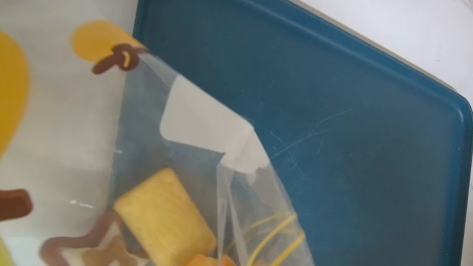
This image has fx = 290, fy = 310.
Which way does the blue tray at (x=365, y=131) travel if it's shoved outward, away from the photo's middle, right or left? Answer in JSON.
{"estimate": "right"}

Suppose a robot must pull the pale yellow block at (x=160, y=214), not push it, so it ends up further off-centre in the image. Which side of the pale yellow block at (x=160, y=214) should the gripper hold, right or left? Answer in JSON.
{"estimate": "left"}

